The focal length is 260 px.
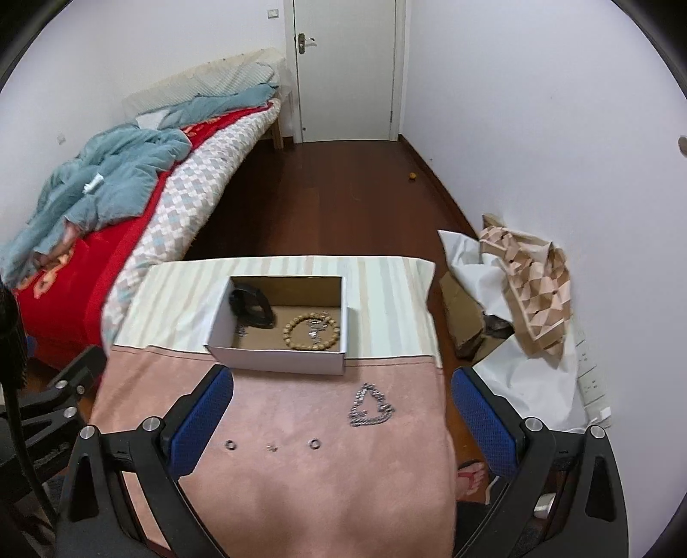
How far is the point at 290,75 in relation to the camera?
5.082ft

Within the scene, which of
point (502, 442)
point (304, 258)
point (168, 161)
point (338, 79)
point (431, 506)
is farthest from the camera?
point (338, 79)

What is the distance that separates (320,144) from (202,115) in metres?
1.06

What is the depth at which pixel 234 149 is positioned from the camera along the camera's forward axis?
3.133 feet

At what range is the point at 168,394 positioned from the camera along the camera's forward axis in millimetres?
320

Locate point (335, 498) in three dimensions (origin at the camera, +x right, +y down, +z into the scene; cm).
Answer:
(-0.7, 24.7, 24.6)

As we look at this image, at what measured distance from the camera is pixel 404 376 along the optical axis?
1.146 feet

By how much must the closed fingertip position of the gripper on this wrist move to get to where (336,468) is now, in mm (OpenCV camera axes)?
(-7, 179, 142)

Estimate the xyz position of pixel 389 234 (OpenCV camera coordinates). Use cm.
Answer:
(23.2, -27.6, 124.3)

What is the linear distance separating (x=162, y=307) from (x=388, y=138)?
7.680 feet

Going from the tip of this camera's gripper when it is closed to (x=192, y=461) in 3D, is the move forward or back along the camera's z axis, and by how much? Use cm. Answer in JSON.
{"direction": "back", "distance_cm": 6.6}

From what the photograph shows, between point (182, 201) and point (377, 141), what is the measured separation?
2017 mm

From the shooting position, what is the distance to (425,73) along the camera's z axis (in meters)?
1.25

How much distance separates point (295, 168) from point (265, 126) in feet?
1.53

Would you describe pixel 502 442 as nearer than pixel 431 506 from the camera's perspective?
Yes

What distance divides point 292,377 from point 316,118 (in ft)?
7.40

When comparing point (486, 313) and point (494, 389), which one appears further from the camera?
point (486, 313)

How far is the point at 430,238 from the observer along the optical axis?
123.1 centimetres

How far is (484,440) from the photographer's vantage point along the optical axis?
7.2 cm

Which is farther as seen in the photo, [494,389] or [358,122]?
[358,122]

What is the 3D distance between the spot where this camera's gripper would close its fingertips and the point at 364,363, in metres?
0.24

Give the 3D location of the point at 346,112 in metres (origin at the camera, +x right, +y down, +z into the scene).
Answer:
(0.045, -1.537, 1.890)

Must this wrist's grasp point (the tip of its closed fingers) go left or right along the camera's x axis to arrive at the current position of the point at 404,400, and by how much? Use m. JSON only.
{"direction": "right", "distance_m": 0.084}

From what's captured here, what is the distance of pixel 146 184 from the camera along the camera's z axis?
1.919 feet

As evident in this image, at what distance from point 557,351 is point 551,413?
0.559ft

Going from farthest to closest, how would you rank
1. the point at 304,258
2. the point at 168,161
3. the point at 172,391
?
the point at 168,161 > the point at 304,258 > the point at 172,391

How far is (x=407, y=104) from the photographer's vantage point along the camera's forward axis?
173.4 cm
